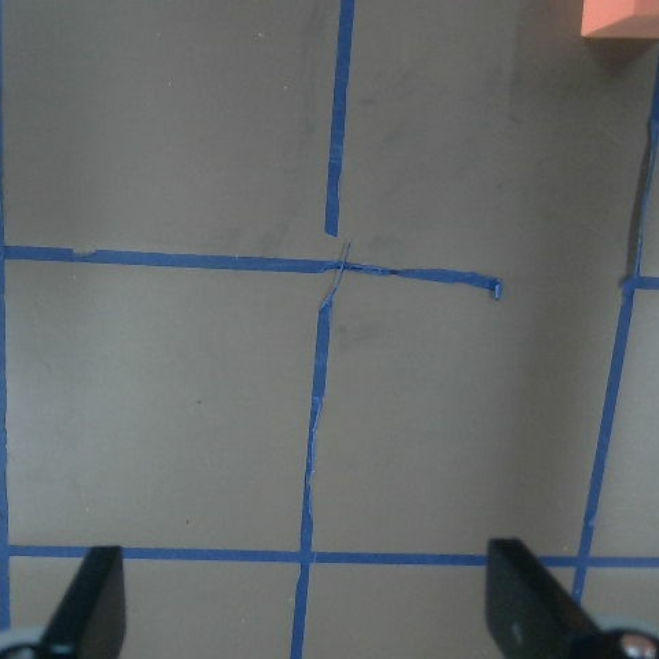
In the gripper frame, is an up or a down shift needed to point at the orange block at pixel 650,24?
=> up
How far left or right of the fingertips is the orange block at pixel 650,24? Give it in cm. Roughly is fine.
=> right 25 cm
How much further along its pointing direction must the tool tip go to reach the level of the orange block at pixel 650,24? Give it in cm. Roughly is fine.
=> 29 cm
